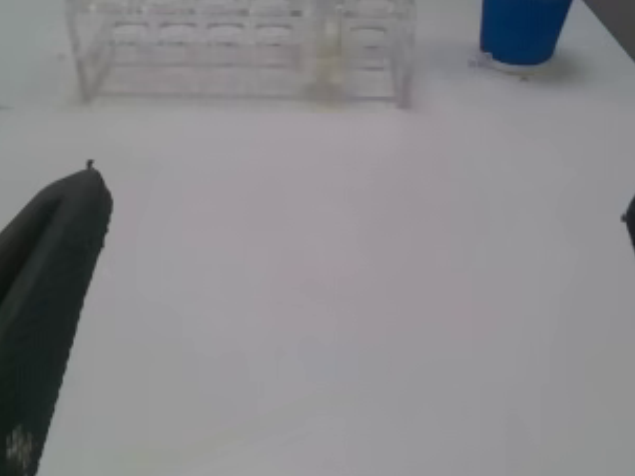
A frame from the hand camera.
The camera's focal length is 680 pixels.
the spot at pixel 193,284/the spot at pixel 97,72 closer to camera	The spot at pixel 193,284
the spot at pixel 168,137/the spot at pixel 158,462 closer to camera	The spot at pixel 158,462
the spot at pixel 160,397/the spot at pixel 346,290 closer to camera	The spot at pixel 160,397
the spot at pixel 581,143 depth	18.2 in
